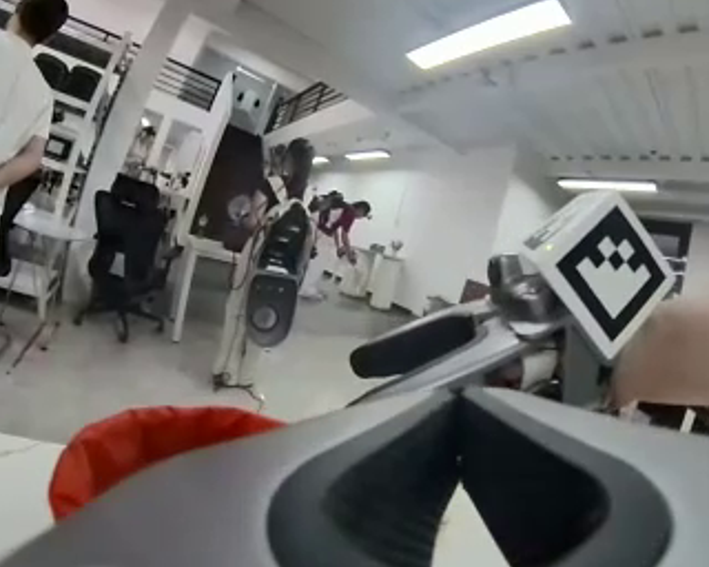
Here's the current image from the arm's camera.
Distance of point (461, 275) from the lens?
The depth is 3.93 m.

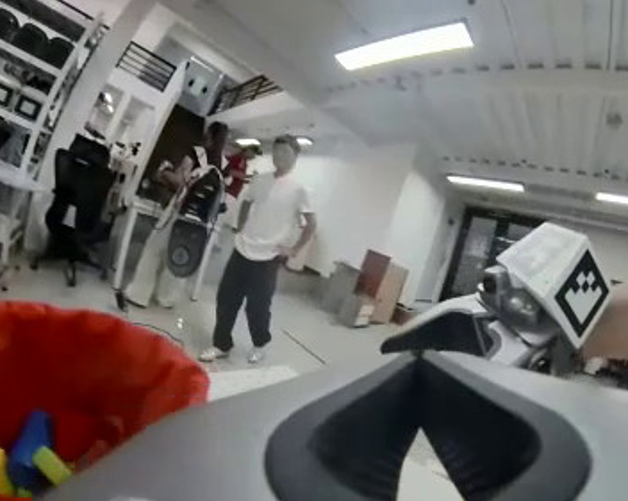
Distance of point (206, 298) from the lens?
The depth is 2.94 m.

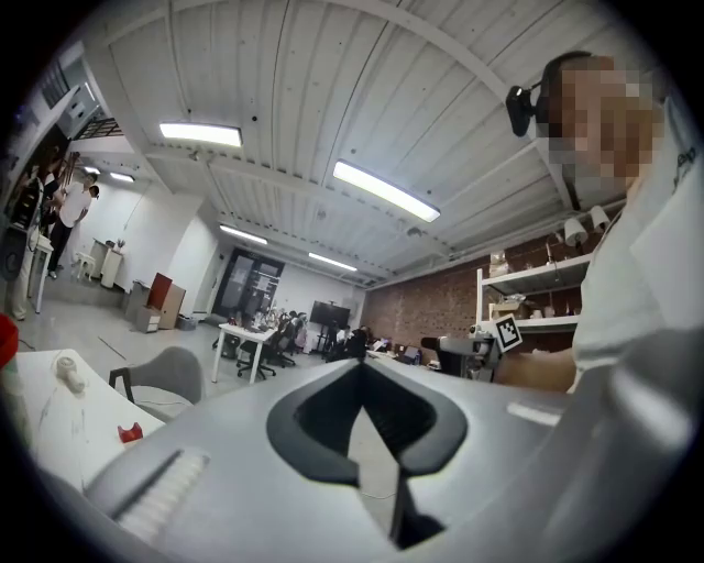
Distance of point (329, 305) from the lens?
The depth is 4.83 m.

